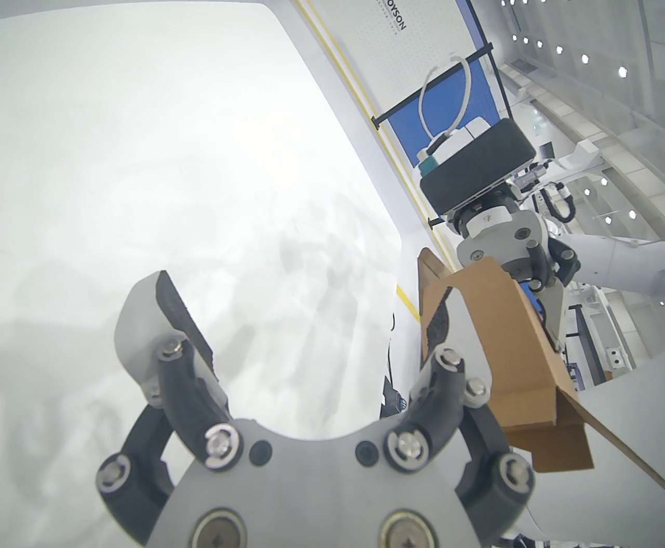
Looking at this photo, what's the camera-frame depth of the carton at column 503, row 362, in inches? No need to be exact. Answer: Depth: 6 inches.
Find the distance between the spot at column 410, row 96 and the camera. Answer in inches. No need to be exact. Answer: 91 inches or so.
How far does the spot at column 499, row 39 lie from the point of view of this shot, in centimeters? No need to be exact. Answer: The spot at column 499, row 39 sits about 480 centimeters away.
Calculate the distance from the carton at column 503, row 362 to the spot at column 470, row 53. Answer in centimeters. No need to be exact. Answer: About 293 centimeters, straight-line.
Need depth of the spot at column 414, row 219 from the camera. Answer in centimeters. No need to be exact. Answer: I'd estimate 312 centimeters.
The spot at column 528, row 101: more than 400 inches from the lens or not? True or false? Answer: false
